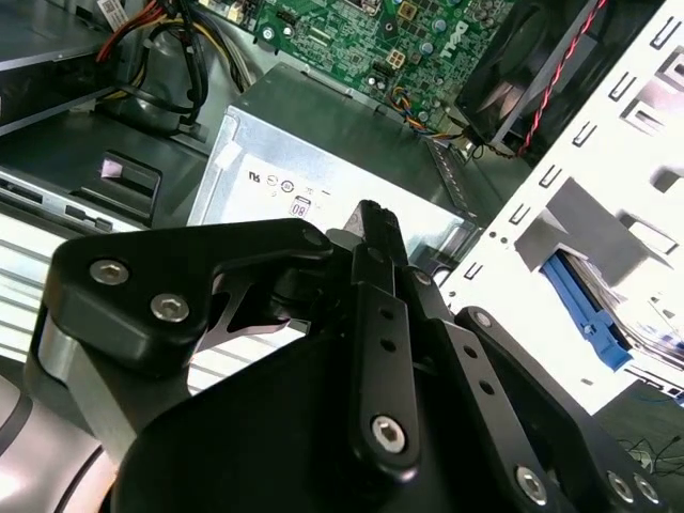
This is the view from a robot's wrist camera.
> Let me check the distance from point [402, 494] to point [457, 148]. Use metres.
About 0.308 m.
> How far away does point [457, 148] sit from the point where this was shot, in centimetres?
Approximately 33.4 cm.
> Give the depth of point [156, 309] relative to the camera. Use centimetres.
The camera is 7.2 cm from point [156, 309].
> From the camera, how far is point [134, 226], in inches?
Looks like 8.7 in.
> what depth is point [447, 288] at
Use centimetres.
That's 22.8 cm.
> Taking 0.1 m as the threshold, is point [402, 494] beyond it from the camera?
No.
